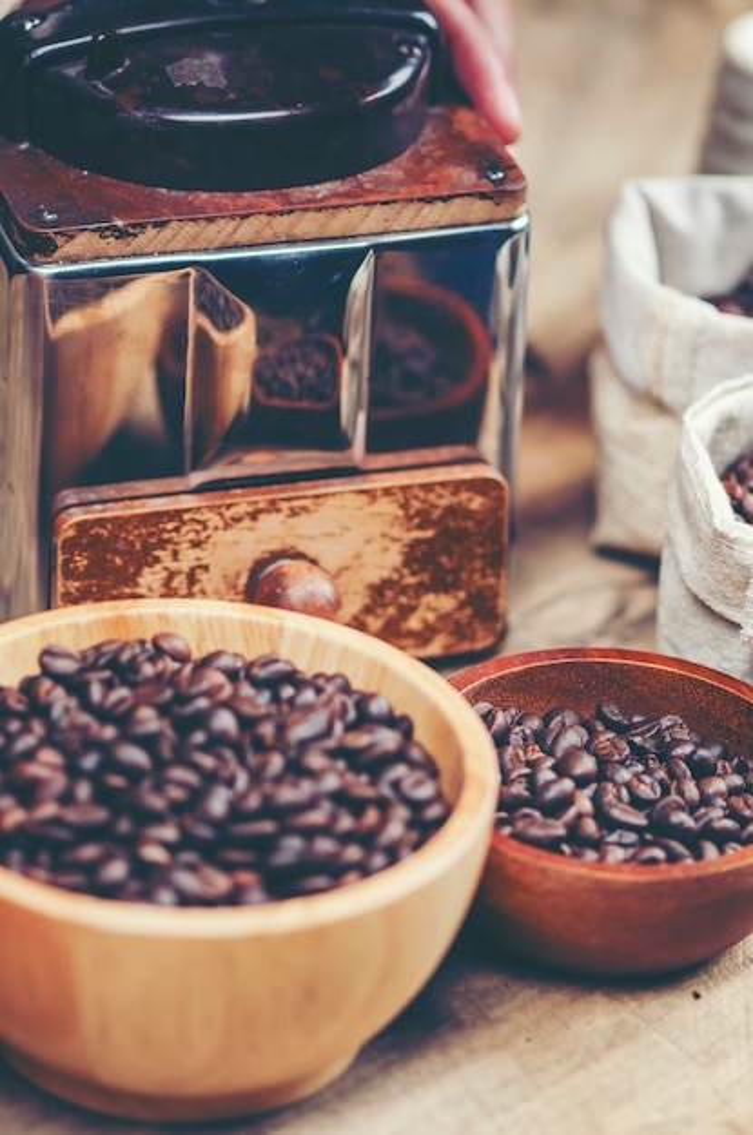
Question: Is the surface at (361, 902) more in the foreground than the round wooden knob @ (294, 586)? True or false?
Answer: True

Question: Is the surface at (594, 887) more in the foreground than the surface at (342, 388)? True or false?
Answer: True

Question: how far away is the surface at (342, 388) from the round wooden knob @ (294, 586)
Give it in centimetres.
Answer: 4 centimeters

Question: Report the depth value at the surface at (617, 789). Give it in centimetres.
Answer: 50 centimeters

